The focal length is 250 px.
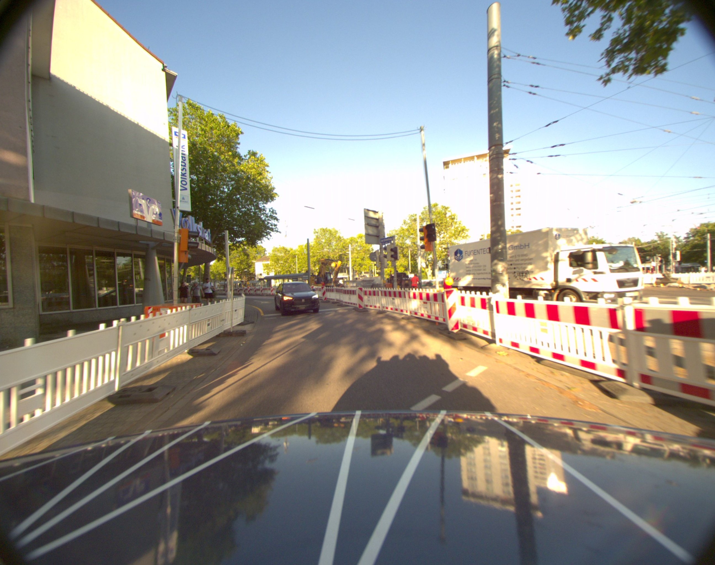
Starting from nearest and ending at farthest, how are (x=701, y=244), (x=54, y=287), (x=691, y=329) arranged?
1. (x=691, y=329)
2. (x=54, y=287)
3. (x=701, y=244)

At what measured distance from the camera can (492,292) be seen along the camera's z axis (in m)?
11.0

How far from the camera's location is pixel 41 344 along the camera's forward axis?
695cm

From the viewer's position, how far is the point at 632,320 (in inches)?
314

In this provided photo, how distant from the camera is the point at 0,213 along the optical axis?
5.19m

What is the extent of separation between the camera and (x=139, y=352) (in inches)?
158

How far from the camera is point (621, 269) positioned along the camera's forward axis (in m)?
9.07

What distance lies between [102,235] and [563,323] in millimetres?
11165

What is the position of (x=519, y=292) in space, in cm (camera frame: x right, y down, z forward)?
(798, 36, 1245)

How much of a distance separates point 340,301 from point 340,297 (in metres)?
0.29

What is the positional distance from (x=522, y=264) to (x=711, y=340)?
1032 centimetres

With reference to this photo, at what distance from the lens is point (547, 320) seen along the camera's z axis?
3700 millimetres

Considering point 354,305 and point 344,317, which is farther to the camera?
point 354,305

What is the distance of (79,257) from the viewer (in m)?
9.93

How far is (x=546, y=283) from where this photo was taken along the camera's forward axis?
10383mm

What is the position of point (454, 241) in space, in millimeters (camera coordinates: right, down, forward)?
(20042, -9174, 52813)

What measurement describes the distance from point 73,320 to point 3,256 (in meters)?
4.50

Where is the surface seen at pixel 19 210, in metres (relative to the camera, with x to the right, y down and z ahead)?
(-7.36, -1.62, 5.44)

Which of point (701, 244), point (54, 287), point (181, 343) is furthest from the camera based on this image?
point (701, 244)

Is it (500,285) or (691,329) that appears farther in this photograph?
(500,285)

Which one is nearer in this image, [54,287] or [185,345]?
[185,345]

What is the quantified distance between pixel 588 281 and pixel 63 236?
57.0ft

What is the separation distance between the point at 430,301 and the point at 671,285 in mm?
30188
